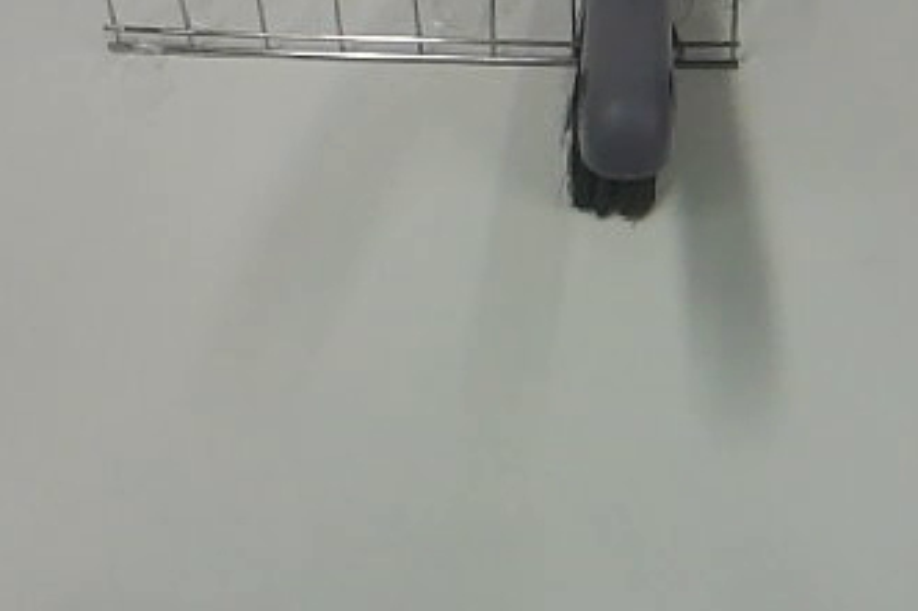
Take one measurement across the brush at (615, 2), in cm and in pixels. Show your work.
Actual span ≈ 3.2 cm
Edges: (582, 0), (670, 7)
Apparent span = sqrt((670 - 582)^2 + (7 - 0)^2) = 88 px
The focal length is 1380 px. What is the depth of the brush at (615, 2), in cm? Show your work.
Depth = focal length * actual span / apparent span = 1380 * 3.2 / 88 = 50.2 cm
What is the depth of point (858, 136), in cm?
59.6
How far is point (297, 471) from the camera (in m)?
0.472
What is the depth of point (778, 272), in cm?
53.6
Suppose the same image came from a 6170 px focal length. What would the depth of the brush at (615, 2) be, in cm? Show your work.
Depth = focal length * actual span / apparent span = 6170 * 3.2 / 88 = 224.4 cm
